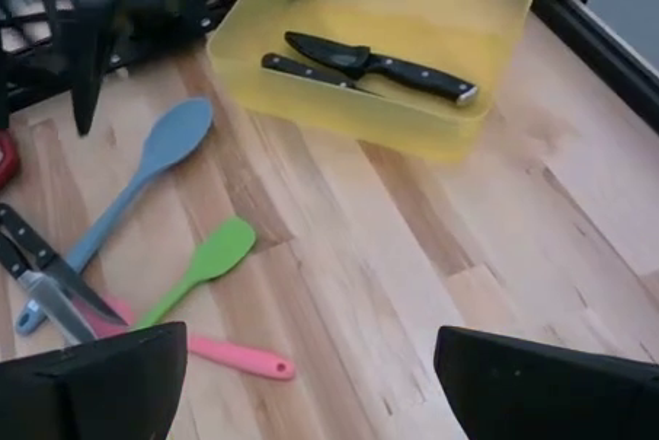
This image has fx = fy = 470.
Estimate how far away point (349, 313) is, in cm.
37.5
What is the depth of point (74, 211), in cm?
46.0
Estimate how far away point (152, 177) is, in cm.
45.0
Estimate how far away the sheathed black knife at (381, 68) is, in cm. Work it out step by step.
Actual span: about 19.1 cm
Opposite edges: (291, 46), (476, 92)
Span in pixels = sqrt((476 - 291)^2 + (92 - 46)^2) = 191 px
Depth = focal length * actual span / span in pixels = 470 * 19.1 / 191 = 47.0 cm
